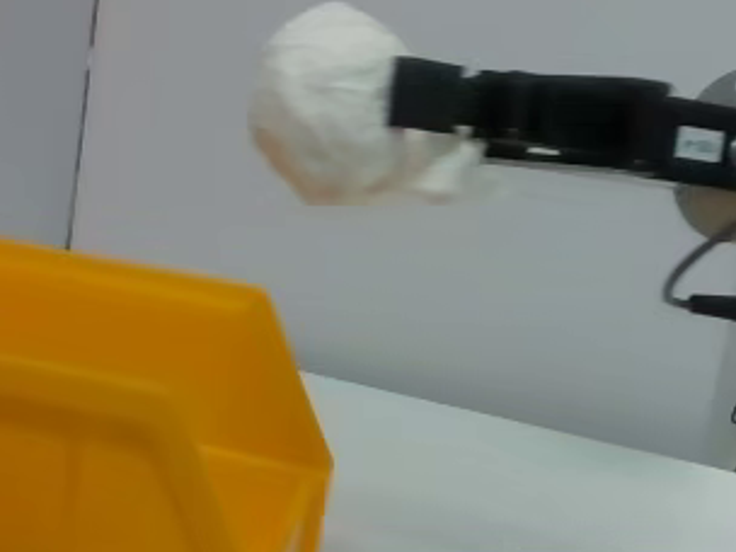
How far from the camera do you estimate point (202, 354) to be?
20.48 inches

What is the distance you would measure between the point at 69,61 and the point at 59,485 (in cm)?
52.1

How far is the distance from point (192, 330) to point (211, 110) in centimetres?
39.7

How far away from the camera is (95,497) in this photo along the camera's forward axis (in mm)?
400

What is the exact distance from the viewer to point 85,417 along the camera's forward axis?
15.51 inches

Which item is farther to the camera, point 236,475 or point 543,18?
point 543,18

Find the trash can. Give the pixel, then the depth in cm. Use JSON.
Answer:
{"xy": [35, 468], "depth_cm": 40.0}

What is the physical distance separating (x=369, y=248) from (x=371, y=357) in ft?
0.221

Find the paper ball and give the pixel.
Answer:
(325, 100)

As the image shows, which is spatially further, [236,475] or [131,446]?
[236,475]

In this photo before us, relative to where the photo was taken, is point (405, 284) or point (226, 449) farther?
point (405, 284)

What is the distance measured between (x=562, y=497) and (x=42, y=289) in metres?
0.311

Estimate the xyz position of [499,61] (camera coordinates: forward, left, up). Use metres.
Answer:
(0.862, -0.076, 0.124)

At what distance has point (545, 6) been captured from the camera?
0.853 metres

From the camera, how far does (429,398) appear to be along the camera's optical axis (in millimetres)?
899

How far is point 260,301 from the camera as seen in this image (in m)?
0.516

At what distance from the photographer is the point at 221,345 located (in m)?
0.519

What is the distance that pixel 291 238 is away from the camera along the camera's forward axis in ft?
2.953

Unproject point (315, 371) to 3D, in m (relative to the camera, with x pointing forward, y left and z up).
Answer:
(0.910, 0.032, -0.059)
